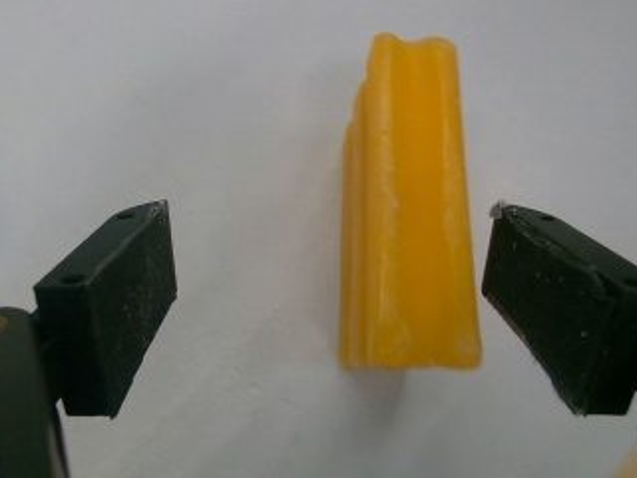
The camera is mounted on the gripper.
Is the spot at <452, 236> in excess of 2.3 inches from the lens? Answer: yes
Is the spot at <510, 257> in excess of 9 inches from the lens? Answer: no
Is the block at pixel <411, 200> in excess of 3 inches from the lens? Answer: yes
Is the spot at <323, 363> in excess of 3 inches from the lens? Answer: yes
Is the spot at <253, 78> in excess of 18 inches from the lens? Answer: no
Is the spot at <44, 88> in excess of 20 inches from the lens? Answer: no
